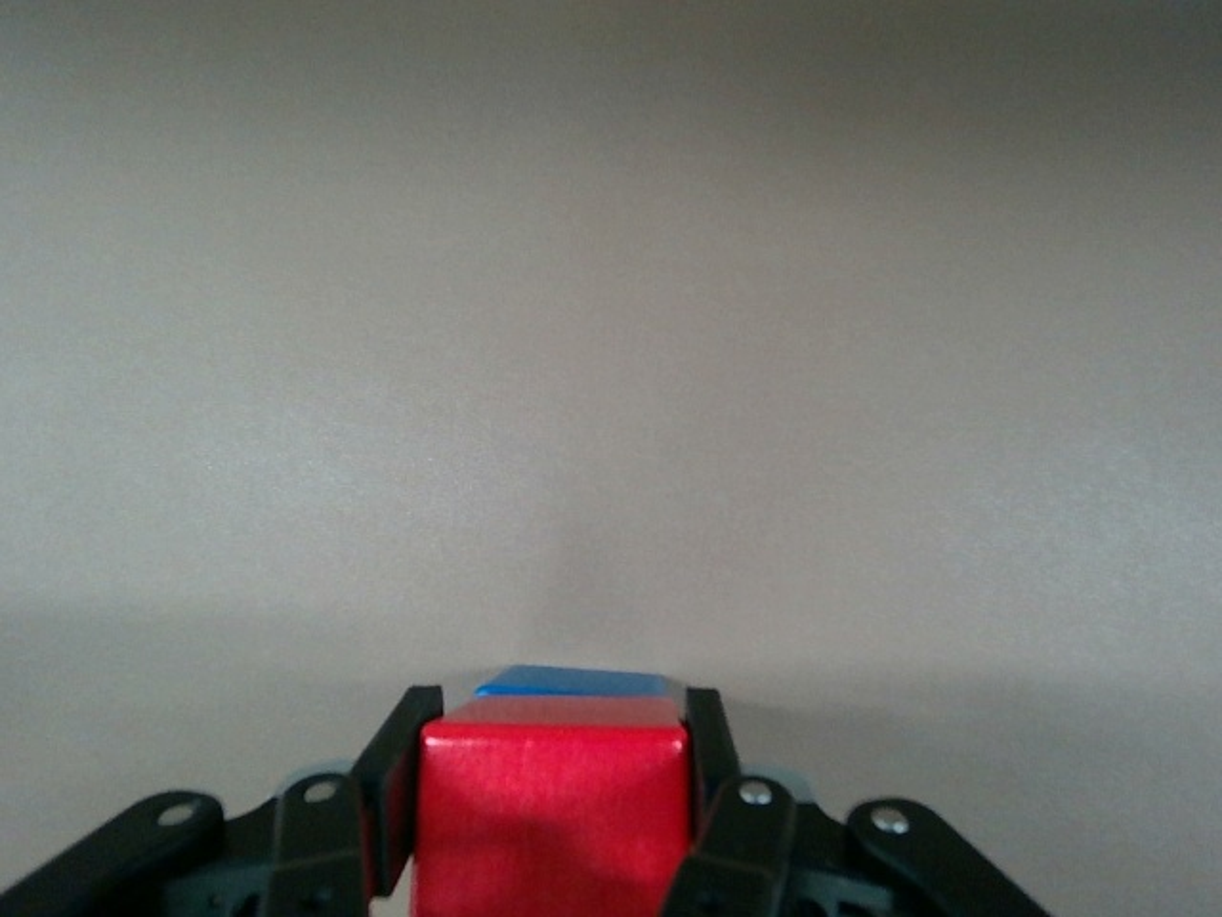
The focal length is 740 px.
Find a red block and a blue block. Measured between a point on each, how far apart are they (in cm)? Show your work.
Red block: at (554, 797), depth ≈ 13.4 cm
Blue block: at (520, 679), depth ≈ 20.9 cm
Gap across the image ≈ 1.6 cm
Depth gap = 20.9 - 13.4 = 7.5 cm
Straight-line distance = √(gap across the image² + depth gap²) = √(1.6² + 7.5²) = 7.7 cm
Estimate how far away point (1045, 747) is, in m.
0.218
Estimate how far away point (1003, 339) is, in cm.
23.7
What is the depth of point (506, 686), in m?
0.198
